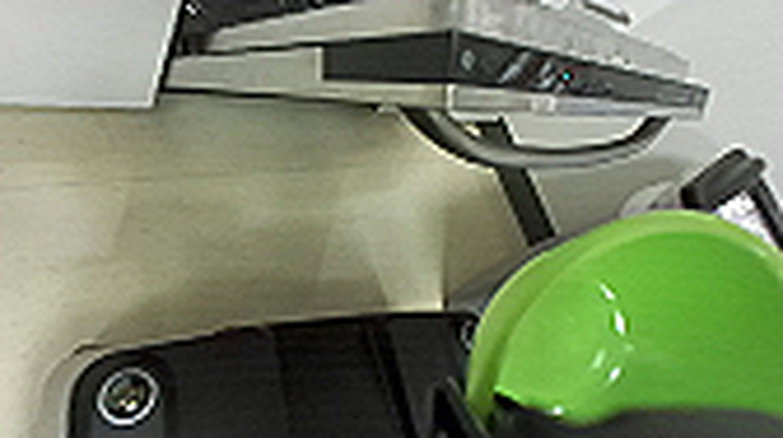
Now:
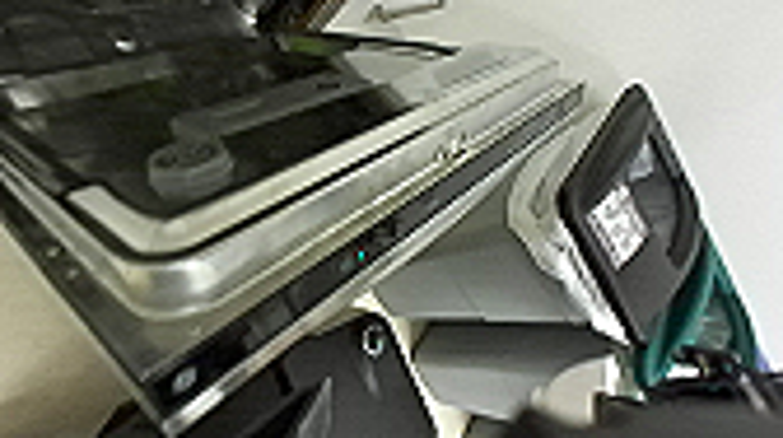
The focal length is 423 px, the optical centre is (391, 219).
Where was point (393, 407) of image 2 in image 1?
hidden
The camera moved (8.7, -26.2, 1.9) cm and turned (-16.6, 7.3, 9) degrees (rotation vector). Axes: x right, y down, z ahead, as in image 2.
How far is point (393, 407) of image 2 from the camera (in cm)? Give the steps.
In image 1: hidden, so can't triangulate
Depth: about 81.0 cm
